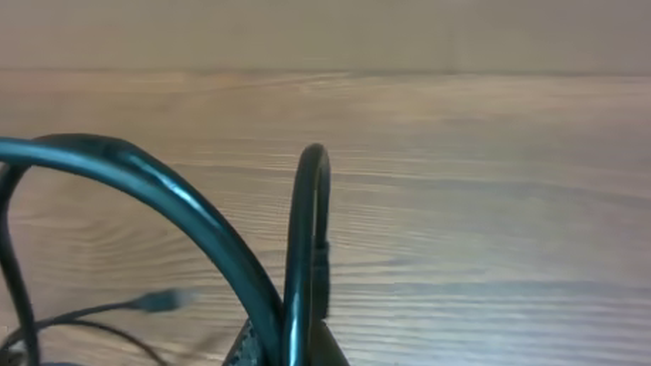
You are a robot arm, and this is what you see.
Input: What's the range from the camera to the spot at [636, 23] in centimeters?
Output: 48.4
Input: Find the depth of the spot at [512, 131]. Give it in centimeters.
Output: 51.5
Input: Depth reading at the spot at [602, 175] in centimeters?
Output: 47.1
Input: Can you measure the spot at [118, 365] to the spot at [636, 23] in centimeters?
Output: 62.6
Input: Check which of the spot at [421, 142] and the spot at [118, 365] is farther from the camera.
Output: spot at [421, 142]
